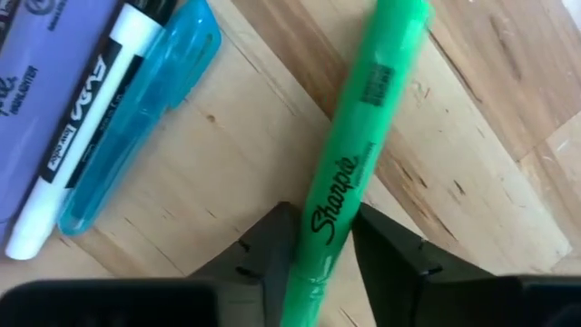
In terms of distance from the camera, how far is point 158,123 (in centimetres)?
9.0

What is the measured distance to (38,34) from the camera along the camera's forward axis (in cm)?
7.3

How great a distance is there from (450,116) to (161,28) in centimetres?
9.3

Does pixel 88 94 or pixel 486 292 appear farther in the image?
pixel 88 94

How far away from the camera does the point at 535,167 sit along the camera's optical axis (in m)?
0.106

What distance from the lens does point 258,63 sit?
9.0 cm

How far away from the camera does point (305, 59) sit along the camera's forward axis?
0.300 feet

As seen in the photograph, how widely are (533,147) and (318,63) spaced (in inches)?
3.27

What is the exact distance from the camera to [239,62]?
3.50 inches

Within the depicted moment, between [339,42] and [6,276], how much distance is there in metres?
0.132

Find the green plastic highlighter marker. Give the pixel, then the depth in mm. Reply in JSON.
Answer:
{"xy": [349, 173], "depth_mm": 85}

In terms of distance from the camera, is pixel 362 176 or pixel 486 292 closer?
pixel 486 292

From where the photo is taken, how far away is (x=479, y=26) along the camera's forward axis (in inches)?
3.65

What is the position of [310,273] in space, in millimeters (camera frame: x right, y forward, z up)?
(4, 89, -33)

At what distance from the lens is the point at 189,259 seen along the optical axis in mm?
102

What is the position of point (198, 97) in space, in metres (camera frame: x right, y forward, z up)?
(-0.030, 0.090, 0.020)

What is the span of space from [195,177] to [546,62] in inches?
4.83
